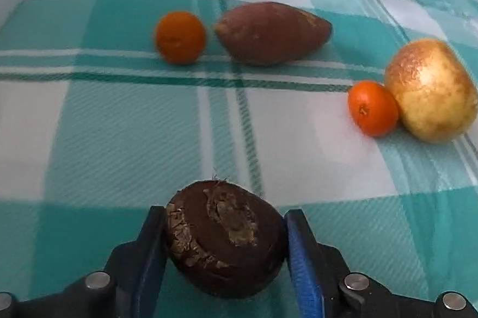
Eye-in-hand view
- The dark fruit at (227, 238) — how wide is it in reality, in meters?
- Approximately 0.041 meters
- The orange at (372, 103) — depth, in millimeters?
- Approximately 177 millimeters
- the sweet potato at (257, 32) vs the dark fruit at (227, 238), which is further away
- The sweet potato
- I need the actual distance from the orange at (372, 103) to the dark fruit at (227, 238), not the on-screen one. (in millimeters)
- Approximately 124 millimeters
